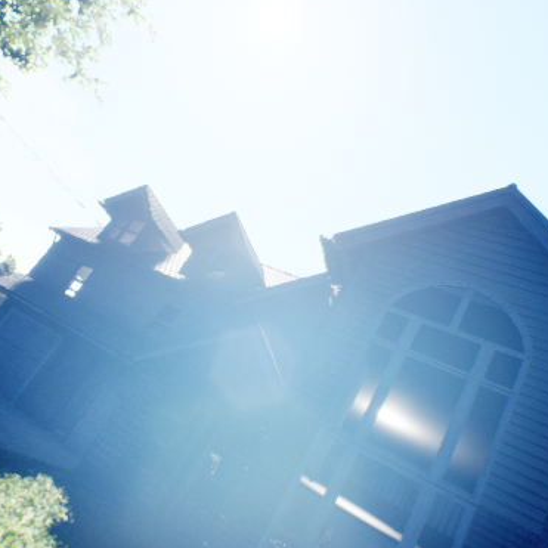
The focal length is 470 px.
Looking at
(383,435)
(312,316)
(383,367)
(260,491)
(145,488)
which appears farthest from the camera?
(383,435)

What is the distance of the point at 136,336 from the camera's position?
1723cm

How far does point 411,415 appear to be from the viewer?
16036mm

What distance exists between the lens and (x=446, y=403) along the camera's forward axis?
1340 cm

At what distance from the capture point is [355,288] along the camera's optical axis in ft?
30.0

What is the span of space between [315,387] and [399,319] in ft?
10.9

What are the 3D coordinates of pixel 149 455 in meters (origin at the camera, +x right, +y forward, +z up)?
(-3.34, 12.43, -4.91)

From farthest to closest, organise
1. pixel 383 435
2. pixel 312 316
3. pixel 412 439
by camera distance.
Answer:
pixel 383 435 → pixel 412 439 → pixel 312 316

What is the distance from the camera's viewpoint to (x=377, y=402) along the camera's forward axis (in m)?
7.84

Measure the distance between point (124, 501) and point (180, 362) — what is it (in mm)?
3821

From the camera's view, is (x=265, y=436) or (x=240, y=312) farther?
(x=240, y=312)

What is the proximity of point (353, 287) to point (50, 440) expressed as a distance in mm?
11325

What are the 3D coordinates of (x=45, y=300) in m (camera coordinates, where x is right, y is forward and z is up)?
(-9.07, 18.41, -1.10)

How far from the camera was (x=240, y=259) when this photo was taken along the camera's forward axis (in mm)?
18549

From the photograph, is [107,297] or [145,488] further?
[107,297]

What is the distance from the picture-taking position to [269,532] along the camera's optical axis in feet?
23.5

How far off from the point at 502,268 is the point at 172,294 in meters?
12.4

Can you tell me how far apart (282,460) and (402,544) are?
213 cm

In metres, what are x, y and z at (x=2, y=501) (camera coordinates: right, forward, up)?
(-4.64, 7.78, -3.90)

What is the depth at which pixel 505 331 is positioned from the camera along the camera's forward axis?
8.80 metres

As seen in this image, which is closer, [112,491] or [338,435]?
[338,435]

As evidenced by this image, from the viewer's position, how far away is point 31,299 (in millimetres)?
18224

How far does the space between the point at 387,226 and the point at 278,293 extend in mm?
7794
